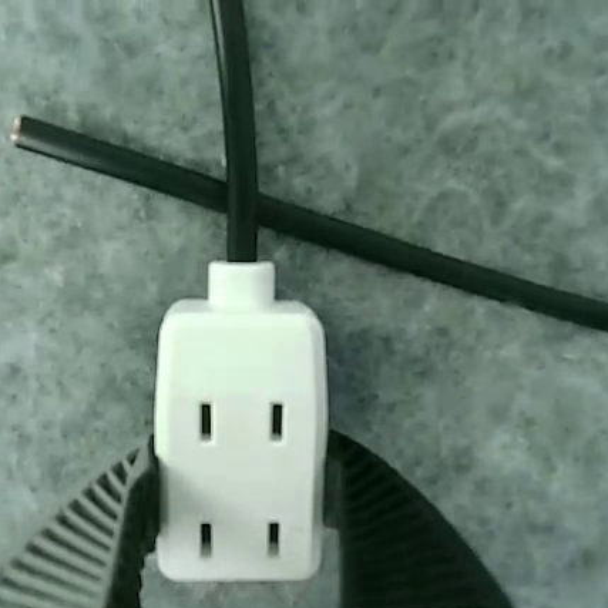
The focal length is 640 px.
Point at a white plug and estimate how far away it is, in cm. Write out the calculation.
Location: (241, 397)
Opposite edges: (241, 264), (241, 580)
Size in the image = 580 - 264 = 316 px
True size ≈ 5.5 cm
Depth = focal length * true size / size in the image = 640 * 5.5 / 316 = 11.1 cm
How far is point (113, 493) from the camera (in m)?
0.10
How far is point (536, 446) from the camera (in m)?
0.13
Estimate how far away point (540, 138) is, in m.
0.12
